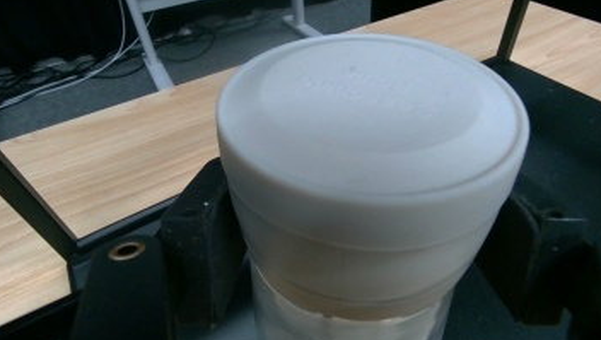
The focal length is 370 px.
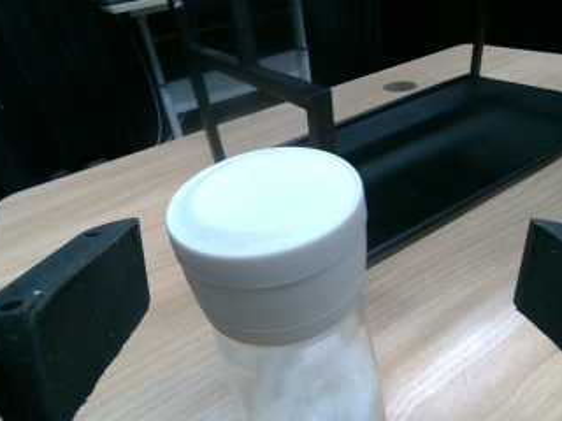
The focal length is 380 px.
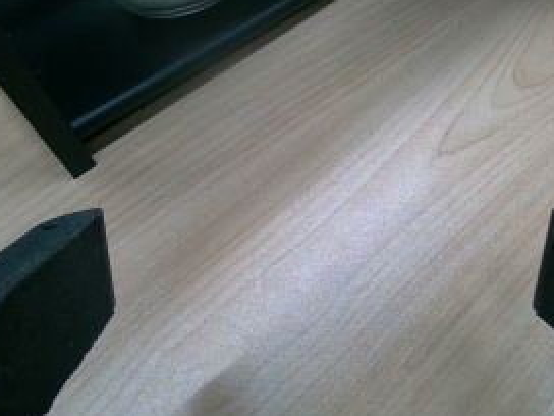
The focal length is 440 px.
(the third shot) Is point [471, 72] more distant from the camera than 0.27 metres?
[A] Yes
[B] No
B

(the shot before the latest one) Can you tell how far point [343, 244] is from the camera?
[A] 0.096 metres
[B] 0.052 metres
A

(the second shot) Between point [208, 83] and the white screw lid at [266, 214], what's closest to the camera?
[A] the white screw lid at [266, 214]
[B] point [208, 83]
A

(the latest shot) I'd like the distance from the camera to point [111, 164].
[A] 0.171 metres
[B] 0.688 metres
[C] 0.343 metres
A

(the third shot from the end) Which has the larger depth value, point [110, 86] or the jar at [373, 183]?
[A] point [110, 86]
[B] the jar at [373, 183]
A

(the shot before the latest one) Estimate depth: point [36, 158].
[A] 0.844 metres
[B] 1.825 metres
B

